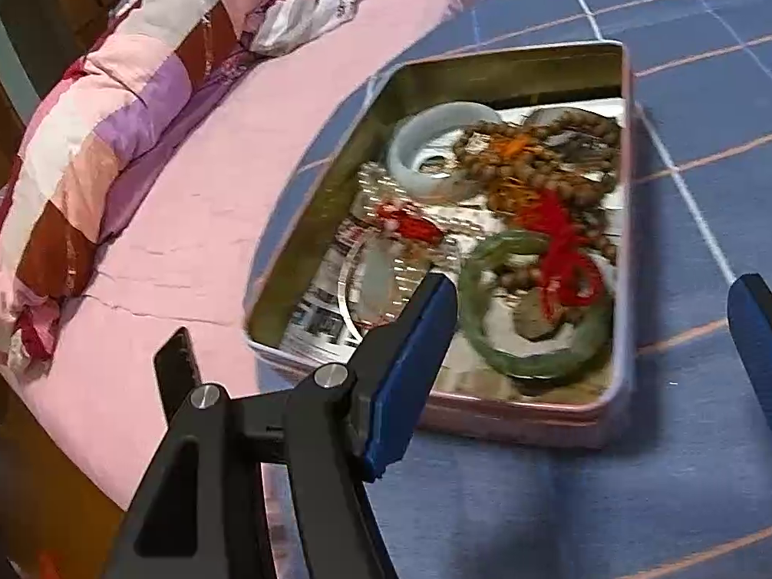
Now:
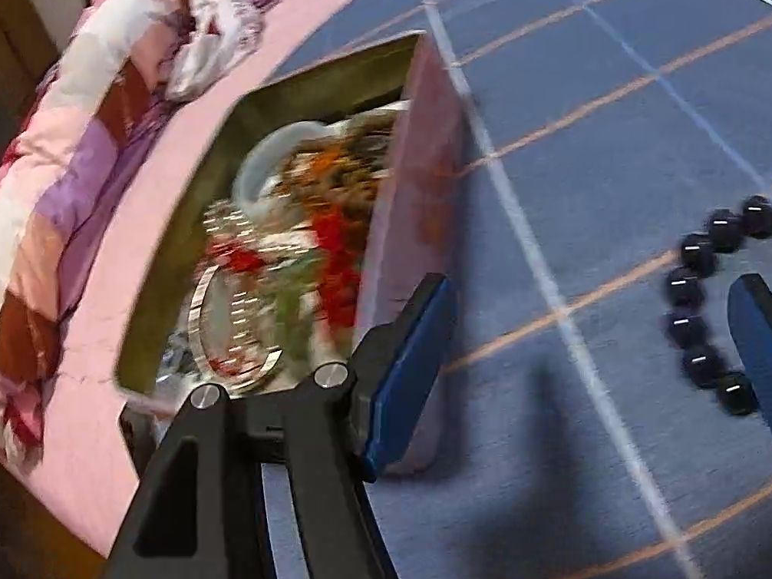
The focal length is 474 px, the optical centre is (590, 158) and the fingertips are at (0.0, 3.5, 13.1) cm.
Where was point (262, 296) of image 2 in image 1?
[427, 266]
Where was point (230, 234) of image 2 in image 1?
[385, 199]
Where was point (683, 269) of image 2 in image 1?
out of view
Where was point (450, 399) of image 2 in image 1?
[644, 382]
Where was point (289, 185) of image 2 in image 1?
[465, 162]
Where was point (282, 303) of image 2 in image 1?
[466, 276]
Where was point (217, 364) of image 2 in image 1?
[364, 327]
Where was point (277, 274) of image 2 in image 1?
[453, 247]
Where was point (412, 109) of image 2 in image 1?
[627, 114]
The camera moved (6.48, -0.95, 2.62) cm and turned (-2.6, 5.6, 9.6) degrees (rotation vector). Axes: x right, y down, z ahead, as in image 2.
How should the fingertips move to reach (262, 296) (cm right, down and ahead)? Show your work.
Same point in image 1: (427, 266)
Lens distortion: too large to triangulate
Depth by eye ≈ 17.5 cm
Right of the camera ≈ -15.3 cm
Down from the camera ≈ 6.4 cm
Offset = (right, down, depth) − fingertips = (-15.3, 6.4, 17.5) − (0.0, 3.5, 13.1) = (-15.3, 2.9, 4.4) cm
Between the fingers? no
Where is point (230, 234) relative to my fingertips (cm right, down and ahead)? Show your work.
Same point in image 1: (385, 199)
Lens distortion: too large to triangulate
Depth by eye ≈ 19.5 cm
Right of the camera ≈ -19.0 cm
Down from the camera ≈ 4.0 cm
Offset = (right, down, depth) − fingertips = (-19.0, 4.0, 19.5) − (0.0, 3.5, 13.1) = (-19.0, 0.5, 6.4) cm
Between the fingers? no
